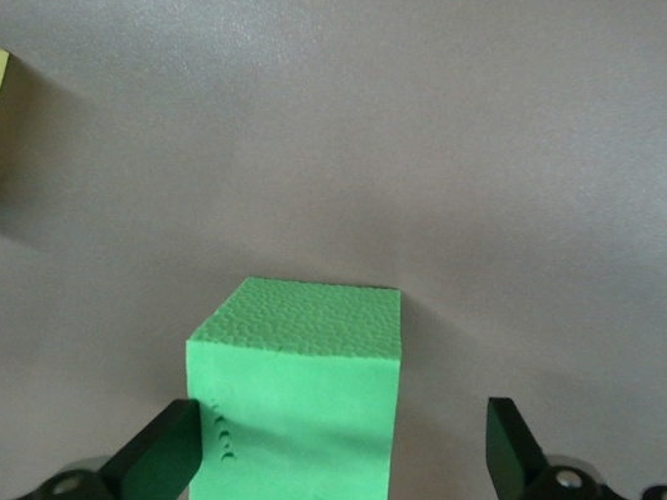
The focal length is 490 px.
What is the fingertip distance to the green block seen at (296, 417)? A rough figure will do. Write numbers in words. Three centimetres
